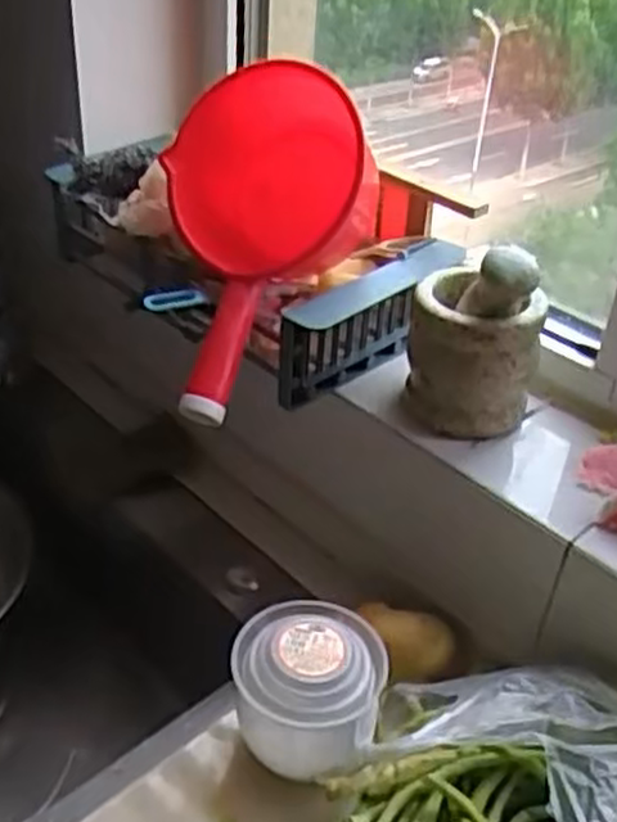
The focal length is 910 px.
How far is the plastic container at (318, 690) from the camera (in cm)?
64.5
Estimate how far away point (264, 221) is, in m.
0.66
